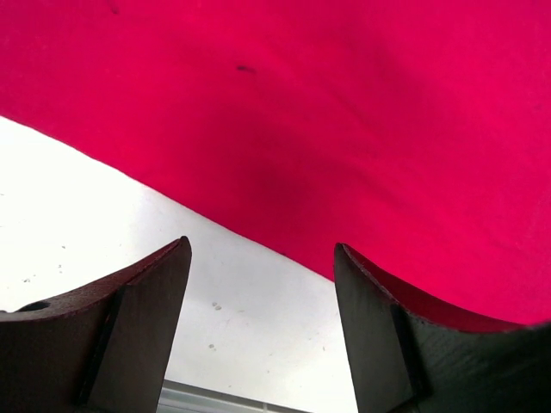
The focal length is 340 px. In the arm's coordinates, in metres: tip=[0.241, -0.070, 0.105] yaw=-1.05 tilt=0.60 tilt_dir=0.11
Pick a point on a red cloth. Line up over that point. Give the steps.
Red cloth: at (381, 126)
Where the gripper would land: (231, 189)
Error right in the image ≈ 0.110 m
Error up in the image ≈ 0.041 m
Image right, in the arm's axes = (cos(yaw), sin(yaw)) = (cos(-1.05), sin(-1.05)) = (0.498, -0.867)
Image up, in the arm's axes = (-sin(yaw), cos(yaw)) = (0.867, 0.498)
Move = error right × image right + error up × image up = 0.110 × (0.498, -0.867) + 0.041 × (0.867, 0.498) = (0.090, -0.075) m
Target = tip + move = (0.241, -0.070) + (0.090, -0.075) = (0.331, -0.145) m
Distance to move = √(0.090² + (-0.075)²) = 0.117 m
Already lined up (within 0.02 m)? 0.117 ≥ 0.02, so no
